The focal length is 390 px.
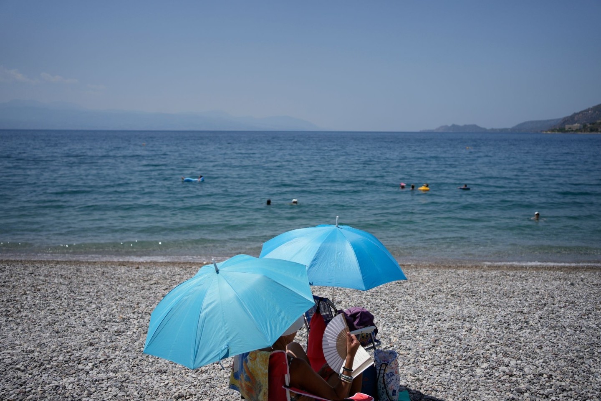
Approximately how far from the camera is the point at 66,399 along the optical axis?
4996 mm

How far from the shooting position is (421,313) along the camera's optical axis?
7.59 meters

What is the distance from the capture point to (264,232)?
53.8ft

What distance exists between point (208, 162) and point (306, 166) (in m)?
12.8

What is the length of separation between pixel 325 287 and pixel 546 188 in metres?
24.8

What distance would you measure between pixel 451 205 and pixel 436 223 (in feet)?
16.4

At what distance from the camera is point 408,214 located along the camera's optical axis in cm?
1983

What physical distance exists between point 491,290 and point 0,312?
10.3m

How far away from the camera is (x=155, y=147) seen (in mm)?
73312

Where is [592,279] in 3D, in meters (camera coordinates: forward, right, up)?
(9.91, 7.39, -1.99)

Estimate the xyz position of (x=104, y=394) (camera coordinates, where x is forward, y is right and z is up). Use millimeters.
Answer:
(5102, -2555, -2522)

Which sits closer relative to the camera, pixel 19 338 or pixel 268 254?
pixel 268 254

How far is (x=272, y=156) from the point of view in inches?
2279

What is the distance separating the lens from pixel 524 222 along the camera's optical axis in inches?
712

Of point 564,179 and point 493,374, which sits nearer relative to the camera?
point 493,374

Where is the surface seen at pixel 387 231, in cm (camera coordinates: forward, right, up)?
(1661, 369, -130)

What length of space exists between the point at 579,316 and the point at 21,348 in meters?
9.71

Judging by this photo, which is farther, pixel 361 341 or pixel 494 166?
pixel 494 166

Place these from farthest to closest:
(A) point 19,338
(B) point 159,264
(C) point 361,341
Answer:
(B) point 159,264, (A) point 19,338, (C) point 361,341

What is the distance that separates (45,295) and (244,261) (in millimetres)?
6741

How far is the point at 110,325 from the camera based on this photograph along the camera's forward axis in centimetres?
710

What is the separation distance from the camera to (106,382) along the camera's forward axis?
17.6 ft

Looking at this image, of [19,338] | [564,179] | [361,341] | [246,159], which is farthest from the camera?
[246,159]
